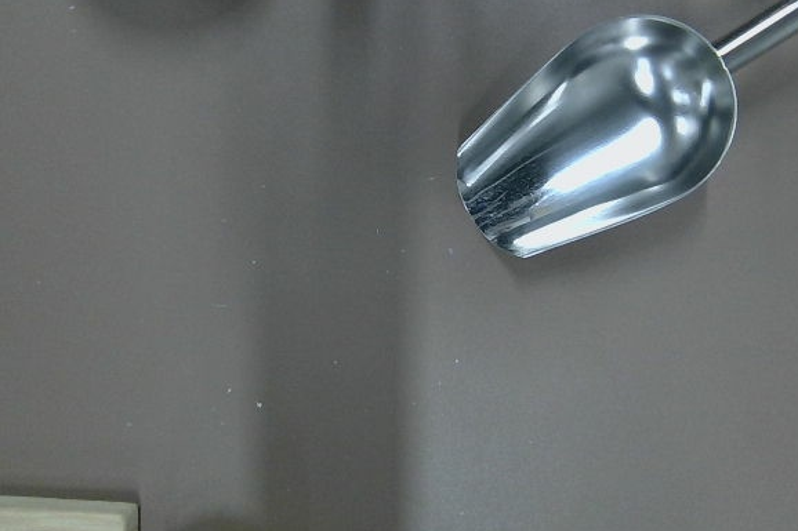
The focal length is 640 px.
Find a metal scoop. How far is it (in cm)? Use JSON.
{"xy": [624, 123], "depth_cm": 33.0}
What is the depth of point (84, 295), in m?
0.378
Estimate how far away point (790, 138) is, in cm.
34.8
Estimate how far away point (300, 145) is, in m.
0.368
